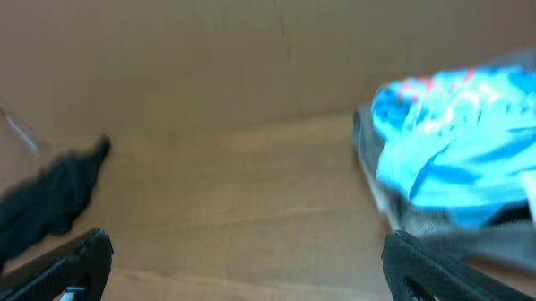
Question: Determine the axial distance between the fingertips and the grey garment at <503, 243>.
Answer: ~6.2 in.

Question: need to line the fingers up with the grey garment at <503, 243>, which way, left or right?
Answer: Right.

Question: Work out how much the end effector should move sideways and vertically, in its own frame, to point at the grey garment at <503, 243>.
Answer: Right: 10.5 in and down: 6.0 in.

